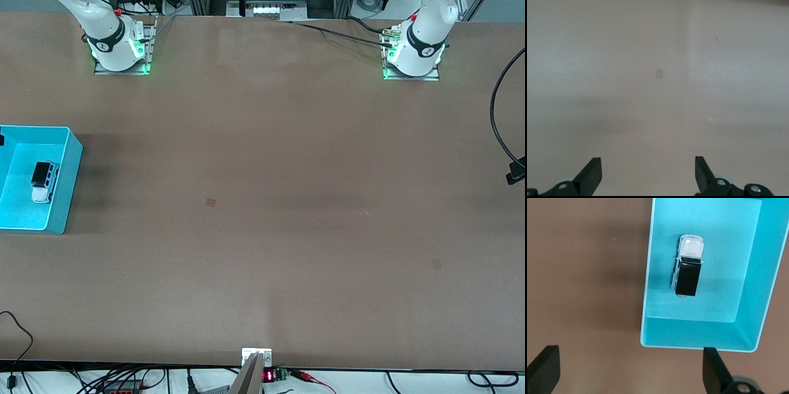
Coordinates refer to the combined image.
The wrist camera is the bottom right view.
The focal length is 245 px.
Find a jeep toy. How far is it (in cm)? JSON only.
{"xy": [690, 265], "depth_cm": 47.3}
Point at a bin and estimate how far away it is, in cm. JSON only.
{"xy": [775, 264], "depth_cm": 44.5}
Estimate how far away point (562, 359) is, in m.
0.61
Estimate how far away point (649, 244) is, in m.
0.42
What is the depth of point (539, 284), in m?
0.55
